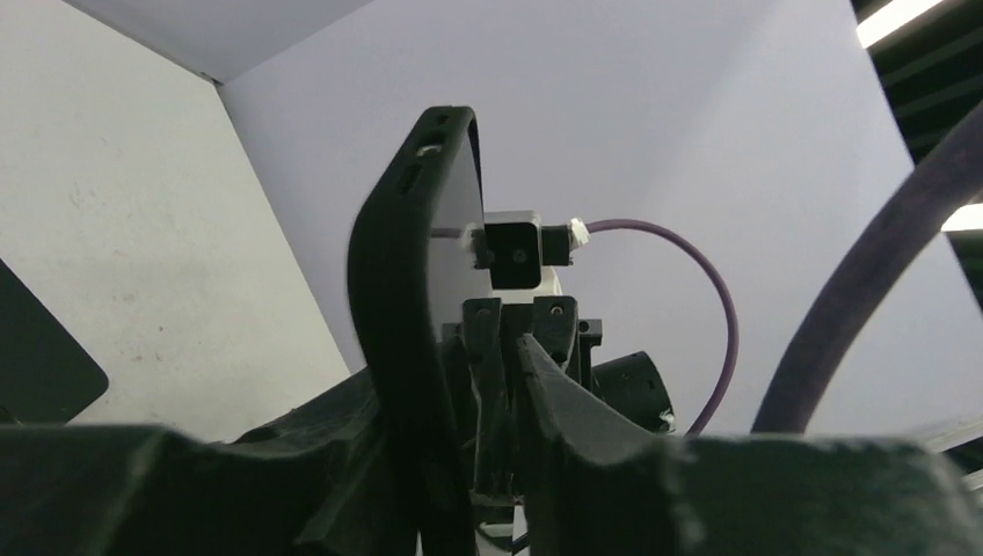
[INFO] L/R of the black phone-shaped slab near (52, 379) w.r.t. gripper: left
[INFO] the black phone-shaped slab near (52, 379) approach depth from the gripper tips: 7 cm
